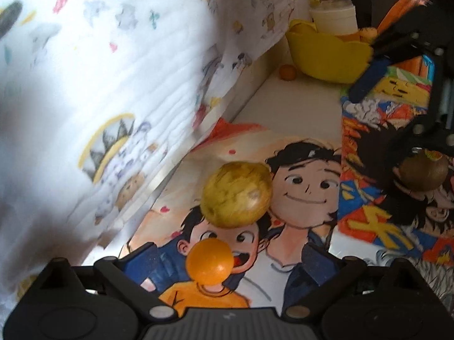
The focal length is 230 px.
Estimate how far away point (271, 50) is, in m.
0.386
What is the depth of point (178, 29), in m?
0.103
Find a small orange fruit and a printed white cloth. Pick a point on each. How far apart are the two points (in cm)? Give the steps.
Small orange fruit: pixel (210, 261), depth ≈ 15.1 cm
Printed white cloth: pixel (102, 81), depth ≈ 7.3 cm
Difference in the image plane ≈ 9.7 cm
Depth difference = 15.1 - 7.3 = 7.8 cm
Total distance = sqrt(difference in the image plane^2 + depth difference^2) = sqrt(9.7^2 + 7.8^2) = 12.4 cm
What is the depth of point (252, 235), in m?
0.191
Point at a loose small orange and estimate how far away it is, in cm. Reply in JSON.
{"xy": [287, 72], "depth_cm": 38.7}
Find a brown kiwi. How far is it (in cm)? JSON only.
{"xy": [422, 172], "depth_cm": 16.5}
